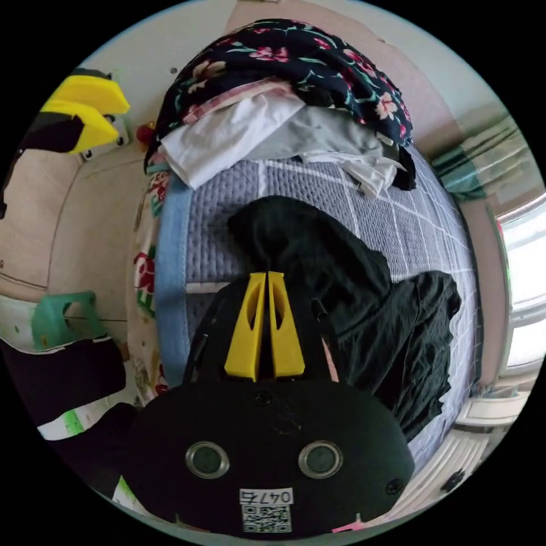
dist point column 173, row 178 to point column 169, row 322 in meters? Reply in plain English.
Straight-line distance, point column 173, row 178 to point column 169, row 322: 0.161 m.
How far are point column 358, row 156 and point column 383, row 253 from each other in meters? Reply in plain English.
A string stretched from point column 358, row 156 to point column 383, row 253 would measure 0.193 m.
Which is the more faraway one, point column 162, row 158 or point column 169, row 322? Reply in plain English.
As for point column 162, row 158 and point column 169, row 322, the farther away is point column 162, row 158.
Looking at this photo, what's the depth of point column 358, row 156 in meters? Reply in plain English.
The range from the camera to point column 358, row 156 is 0.230 m.
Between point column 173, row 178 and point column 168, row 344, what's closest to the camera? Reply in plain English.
Of point column 168, row 344 and point column 173, row 178, the one nearer the lens is point column 168, row 344.
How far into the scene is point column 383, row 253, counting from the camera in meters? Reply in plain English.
Along the camera's viewing axis, point column 383, row 253 is 0.235 m out.
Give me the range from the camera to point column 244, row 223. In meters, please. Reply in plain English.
Point column 244, row 223 lies at roughly 0.155 m from the camera.
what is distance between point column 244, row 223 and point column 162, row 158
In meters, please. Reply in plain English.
As the crow flies, point column 244, row 223 to point column 162, row 158 is 0.171 m.
